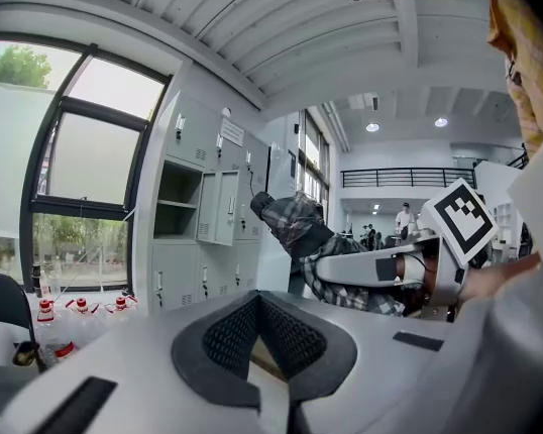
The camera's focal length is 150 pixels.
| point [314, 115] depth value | 445cm. |
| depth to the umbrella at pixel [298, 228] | 18cm. |
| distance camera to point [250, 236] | 126cm. |
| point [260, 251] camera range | 138cm. |
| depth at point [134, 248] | 99cm. |
